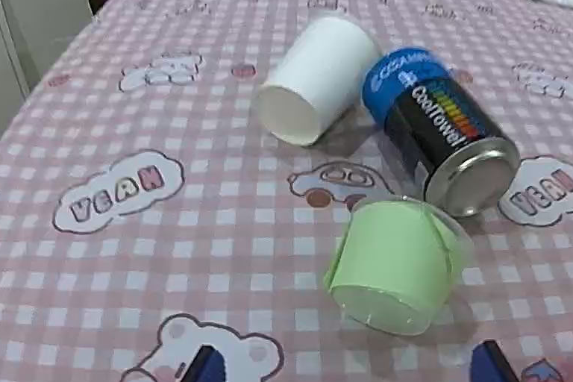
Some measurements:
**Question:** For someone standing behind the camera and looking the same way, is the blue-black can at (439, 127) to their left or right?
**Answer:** Right

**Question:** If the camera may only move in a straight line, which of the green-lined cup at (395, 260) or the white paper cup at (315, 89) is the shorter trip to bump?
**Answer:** The green-lined cup

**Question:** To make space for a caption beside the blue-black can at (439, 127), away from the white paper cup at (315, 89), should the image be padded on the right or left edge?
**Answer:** Right

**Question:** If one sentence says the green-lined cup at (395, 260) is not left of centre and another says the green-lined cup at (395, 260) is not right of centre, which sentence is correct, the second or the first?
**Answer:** The first

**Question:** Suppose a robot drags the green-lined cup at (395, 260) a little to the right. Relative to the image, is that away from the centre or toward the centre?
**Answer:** Away from the centre

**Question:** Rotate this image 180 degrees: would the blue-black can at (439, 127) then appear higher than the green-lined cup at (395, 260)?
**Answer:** No

